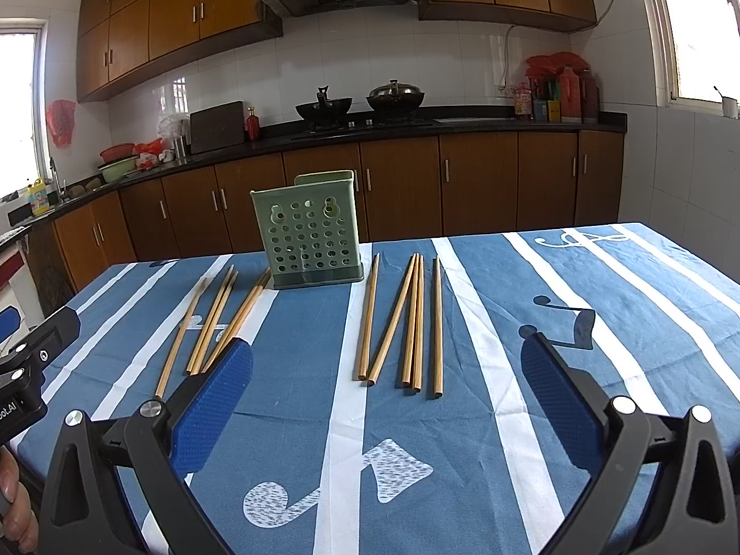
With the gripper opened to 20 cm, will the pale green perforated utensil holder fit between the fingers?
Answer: yes
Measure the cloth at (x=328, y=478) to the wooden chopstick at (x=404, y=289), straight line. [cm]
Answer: 25.9
